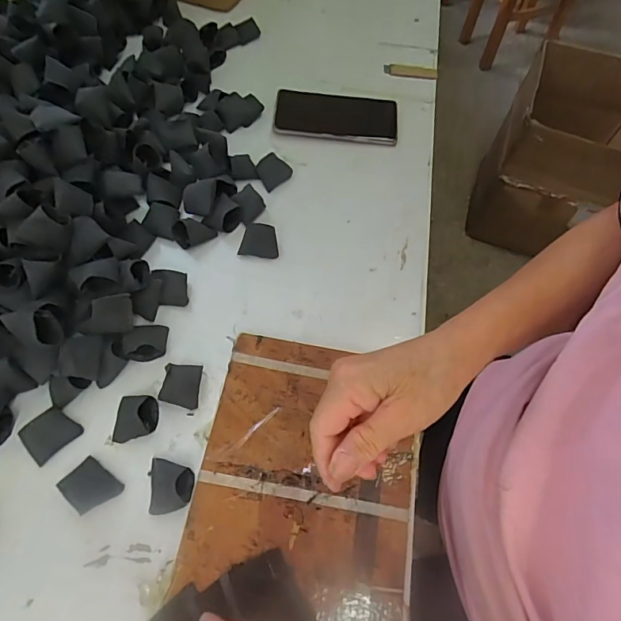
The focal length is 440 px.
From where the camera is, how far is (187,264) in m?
0.478

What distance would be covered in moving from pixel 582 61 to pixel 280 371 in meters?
1.289

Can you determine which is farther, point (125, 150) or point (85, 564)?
point (125, 150)

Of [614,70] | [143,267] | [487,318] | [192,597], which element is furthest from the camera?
[614,70]

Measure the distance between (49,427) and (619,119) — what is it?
1616 mm

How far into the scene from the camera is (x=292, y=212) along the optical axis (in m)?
0.518

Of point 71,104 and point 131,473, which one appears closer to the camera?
point 131,473

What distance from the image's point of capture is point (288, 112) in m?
0.594

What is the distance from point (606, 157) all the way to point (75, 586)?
1.313m

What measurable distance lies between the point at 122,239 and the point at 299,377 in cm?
23.8

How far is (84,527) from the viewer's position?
36.3cm

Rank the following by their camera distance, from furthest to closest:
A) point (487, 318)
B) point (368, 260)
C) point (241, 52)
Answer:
point (241, 52) → point (368, 260) → point (487, 318)

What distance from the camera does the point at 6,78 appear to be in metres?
0.516

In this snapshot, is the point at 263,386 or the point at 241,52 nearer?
the point at 263,386

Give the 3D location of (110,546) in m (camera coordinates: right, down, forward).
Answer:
(-0.163, 0.192, 0.358)

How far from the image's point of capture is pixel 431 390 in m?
0.252

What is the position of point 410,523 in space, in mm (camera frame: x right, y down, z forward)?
(83, 176, 363)

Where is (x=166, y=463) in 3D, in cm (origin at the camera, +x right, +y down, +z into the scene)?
(-12.3, 13.1, 37.7)

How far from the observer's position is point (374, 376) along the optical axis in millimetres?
252

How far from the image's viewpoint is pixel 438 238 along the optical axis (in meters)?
1.458

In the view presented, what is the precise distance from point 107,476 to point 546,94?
140.6 centimetres

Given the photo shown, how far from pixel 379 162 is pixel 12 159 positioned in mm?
410

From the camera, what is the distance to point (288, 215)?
515 mm
